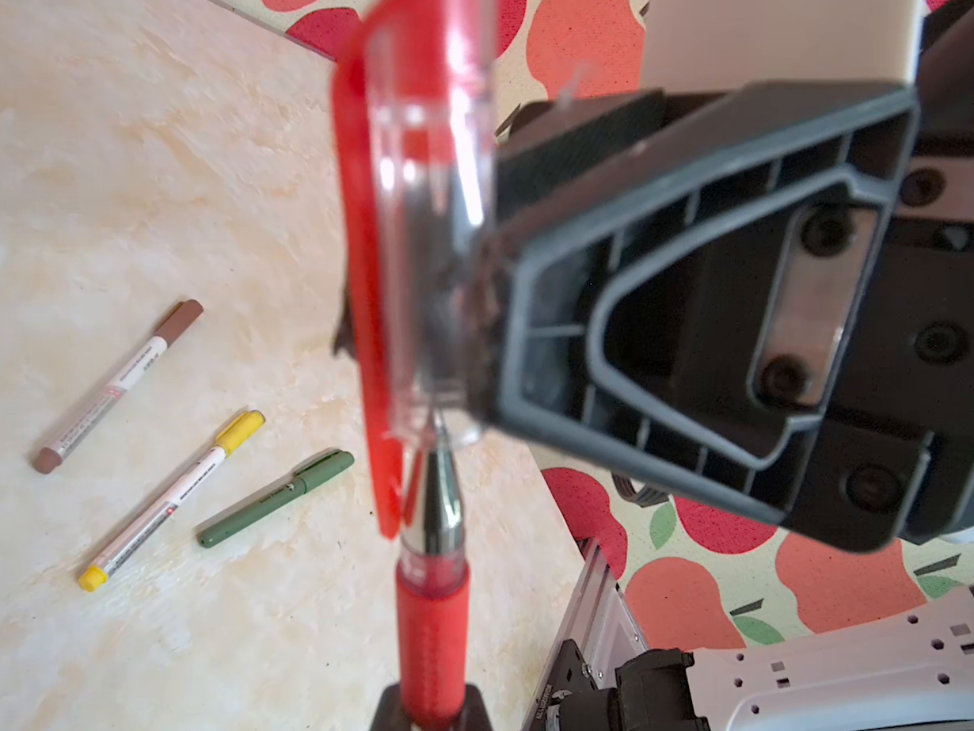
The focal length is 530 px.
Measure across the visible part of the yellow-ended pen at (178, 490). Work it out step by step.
Actual span: about 13.9 cm
Edge pixels: (83, 587), (257, 411)
Span in pixels = sqrt((257 - 83)^2 + (587 - 411)^2) = 247 px
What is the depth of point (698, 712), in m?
0.400
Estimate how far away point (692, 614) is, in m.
0.743
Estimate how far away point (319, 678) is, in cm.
33.2
